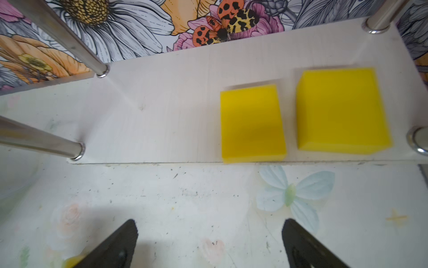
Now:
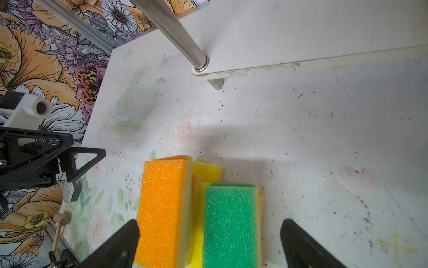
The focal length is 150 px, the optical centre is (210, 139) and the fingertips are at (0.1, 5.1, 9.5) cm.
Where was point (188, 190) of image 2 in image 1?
out of view
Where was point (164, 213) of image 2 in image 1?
out of view
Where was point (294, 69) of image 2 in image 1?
[156, 165]
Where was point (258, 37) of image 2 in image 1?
[128, 133]
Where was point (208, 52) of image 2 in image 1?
[85, 139]
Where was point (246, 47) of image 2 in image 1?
[119, 141]
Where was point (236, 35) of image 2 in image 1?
[111, 127]
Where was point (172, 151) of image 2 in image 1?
[52, 245]
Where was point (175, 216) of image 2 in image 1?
out of view
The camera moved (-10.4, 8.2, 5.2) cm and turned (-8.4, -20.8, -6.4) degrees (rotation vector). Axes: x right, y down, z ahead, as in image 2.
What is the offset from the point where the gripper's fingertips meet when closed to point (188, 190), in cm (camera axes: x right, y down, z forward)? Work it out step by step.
Same point in image 1: out of view, so can't triangulate
Depth: about 18.6 cm
Right of the camera: about -2.7 cm
Down from the camera: about 5.8 cm
Offset = (right, down, depth) - fingertips = (-2.7, 5.8, 18.6) - (0.1, 5.1, 9.5) = (-2.8, 0.7, 9.1) cm
Would closing now pinch that exact spot? no
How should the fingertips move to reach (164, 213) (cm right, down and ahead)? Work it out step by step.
Same point in image 1: out of view, so can't triangulate
Depth: about 17.5 cm
Right of the camera: about -5.3 cm
Down from the camera: about 8.0 cm
Offset = (right, down, depth) - fingertips = (-5.3, 8.0, 17.5) - (0.1, 5.1, 9.5) = (-5.4, 2.9, 8.0) cm
Would closing now pinch that exact spot? no
